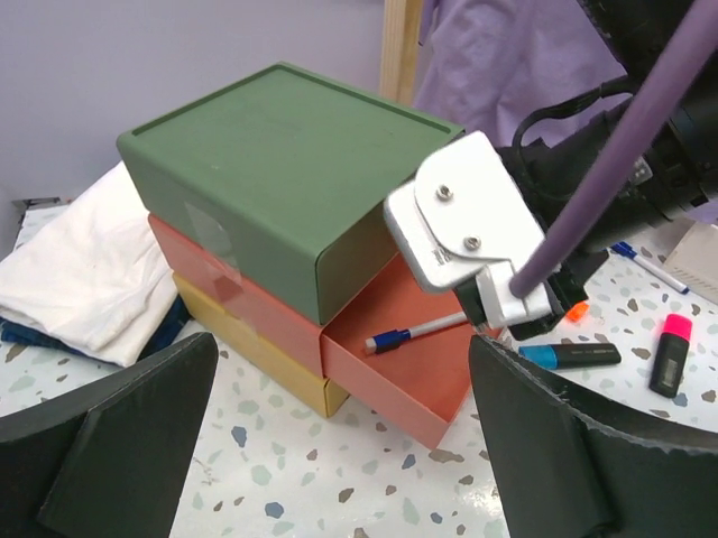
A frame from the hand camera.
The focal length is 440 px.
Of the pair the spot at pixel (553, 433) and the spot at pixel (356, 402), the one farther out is the spot at pixel (356, 402).
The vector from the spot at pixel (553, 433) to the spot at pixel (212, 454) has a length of 0.37 m.
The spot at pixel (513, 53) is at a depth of 0.49 m.
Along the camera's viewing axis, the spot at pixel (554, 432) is 0.09 m out.
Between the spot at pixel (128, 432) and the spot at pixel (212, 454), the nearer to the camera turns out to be the spot at pixel (128, 432).
